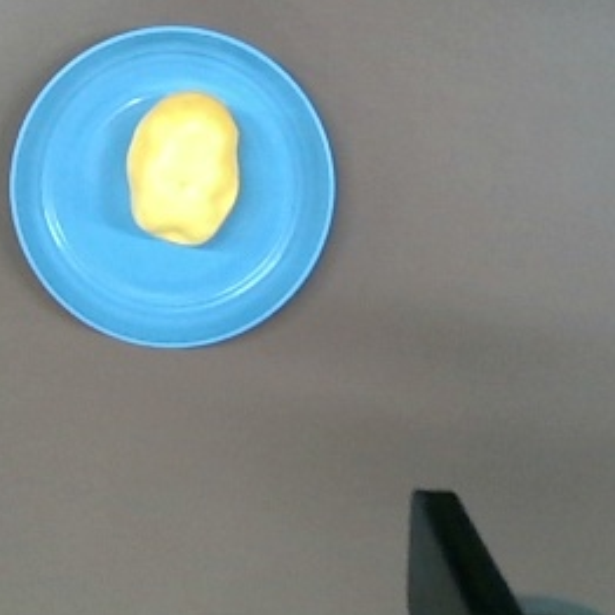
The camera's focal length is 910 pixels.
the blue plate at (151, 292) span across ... 20.1 centimeters.
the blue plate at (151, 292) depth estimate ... 57.9 centimeters.
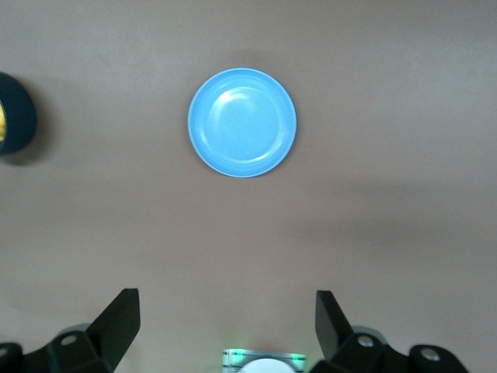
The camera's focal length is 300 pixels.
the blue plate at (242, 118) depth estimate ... 57.0 centimeters.
